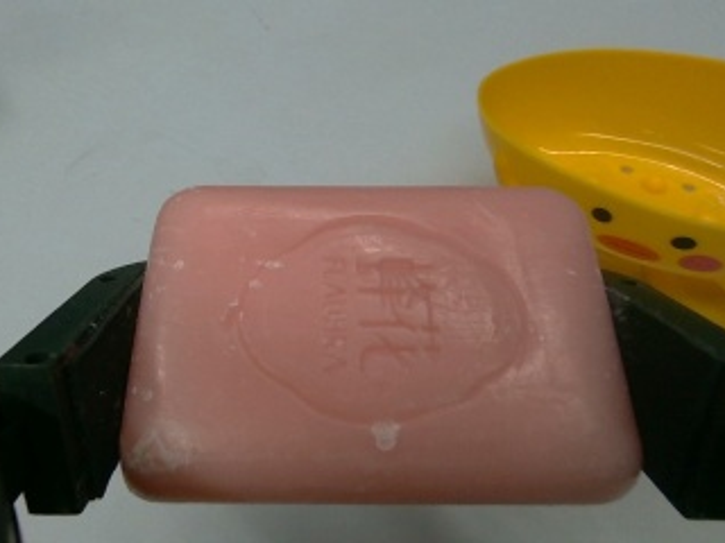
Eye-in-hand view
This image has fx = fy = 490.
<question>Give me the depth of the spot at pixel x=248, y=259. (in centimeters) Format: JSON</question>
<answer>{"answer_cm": 8.1}</answer>
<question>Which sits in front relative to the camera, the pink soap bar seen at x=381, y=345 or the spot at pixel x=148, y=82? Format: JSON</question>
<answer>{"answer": "pink soap bar seen at x=381, y=345"}</answer>
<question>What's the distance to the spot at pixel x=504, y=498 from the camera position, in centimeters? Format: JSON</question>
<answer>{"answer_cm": 7.3}</answer>
